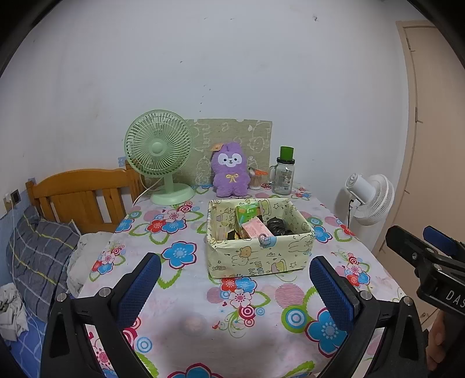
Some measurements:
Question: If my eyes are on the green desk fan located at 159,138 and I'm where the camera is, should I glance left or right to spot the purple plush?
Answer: right

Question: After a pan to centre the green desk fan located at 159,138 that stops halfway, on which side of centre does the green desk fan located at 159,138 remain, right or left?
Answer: left

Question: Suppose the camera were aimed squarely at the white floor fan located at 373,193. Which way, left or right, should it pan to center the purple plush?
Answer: left

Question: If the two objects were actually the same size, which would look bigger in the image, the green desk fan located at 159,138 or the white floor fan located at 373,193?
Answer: the green desk fan

